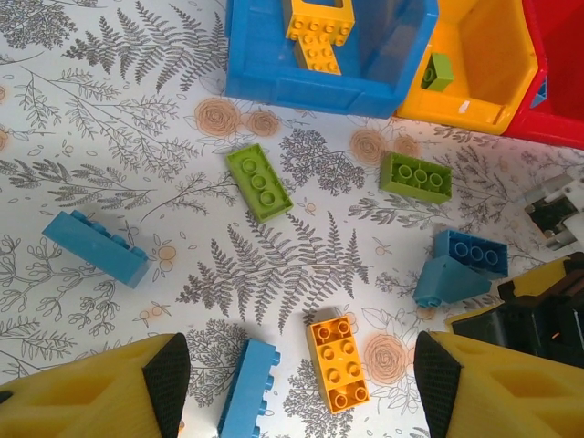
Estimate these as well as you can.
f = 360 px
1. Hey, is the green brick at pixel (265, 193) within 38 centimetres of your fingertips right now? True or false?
true
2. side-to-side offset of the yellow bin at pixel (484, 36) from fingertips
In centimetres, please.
21 centimetres right
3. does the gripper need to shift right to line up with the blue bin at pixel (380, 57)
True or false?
true
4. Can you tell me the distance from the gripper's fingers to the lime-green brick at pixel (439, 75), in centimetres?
about 35 centimetres
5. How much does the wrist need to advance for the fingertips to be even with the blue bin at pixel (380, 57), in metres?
about 0.29 metres
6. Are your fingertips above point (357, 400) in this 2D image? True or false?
true
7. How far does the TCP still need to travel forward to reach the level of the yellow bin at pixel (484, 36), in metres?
about 0.37 metres
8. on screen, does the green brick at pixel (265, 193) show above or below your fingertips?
above
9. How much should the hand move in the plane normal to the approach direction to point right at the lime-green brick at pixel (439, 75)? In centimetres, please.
14 centimetres right, 5 centimetres up
